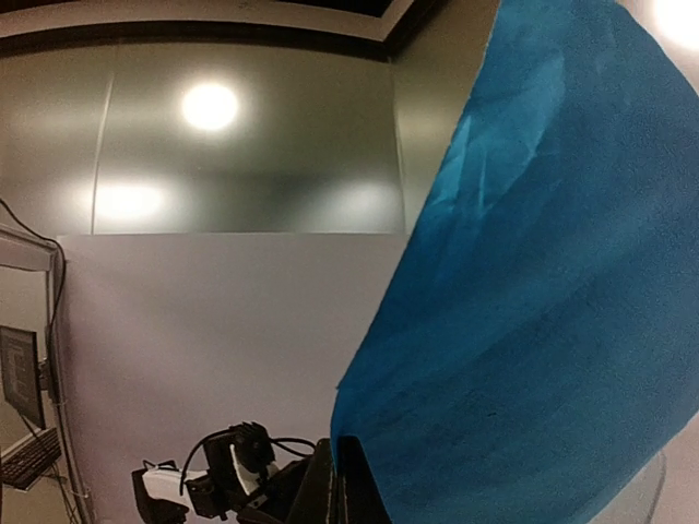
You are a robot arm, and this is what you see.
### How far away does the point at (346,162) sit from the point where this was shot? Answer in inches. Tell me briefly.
The distance between the lens and the point at (346,162) is 54.2 in.

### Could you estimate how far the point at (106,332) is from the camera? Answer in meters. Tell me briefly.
The point at (106,332) sits 0.762 m from the camera.

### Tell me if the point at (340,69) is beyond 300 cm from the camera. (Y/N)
N

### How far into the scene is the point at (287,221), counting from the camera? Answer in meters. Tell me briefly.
Along the camera's viewing axis, the point at (287,221) is 1.287 m out.

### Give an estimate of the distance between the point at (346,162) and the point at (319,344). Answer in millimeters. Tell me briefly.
From the point at (346,162) to the point at (319,344) it is 737 mm.

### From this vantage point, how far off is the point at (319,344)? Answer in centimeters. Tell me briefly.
From the lens, the point at (319,344) is about 93.0 cm away.

